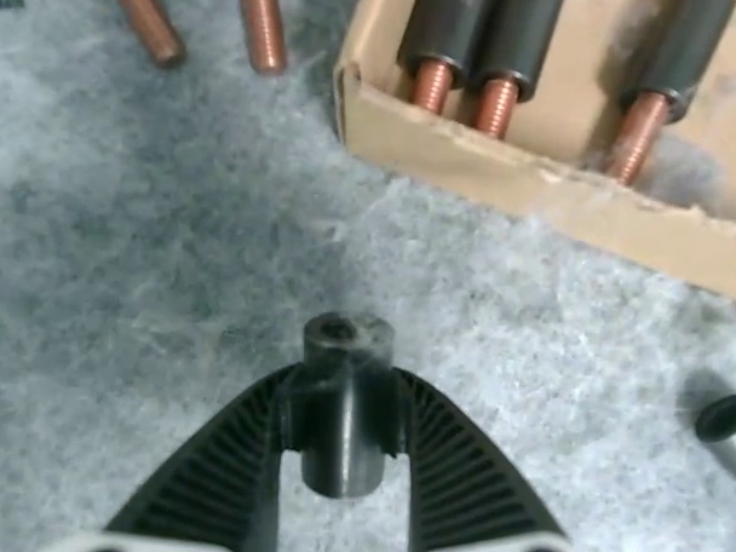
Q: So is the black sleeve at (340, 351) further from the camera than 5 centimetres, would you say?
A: yes
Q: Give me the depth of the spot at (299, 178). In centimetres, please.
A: 15.4 centimetres
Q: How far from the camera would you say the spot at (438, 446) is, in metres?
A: 0.100 metres
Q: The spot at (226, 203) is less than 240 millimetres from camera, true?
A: yes
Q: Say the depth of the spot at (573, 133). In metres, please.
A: 0.160 metres
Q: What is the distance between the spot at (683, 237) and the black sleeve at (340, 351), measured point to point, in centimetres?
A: 8.0 centimetres
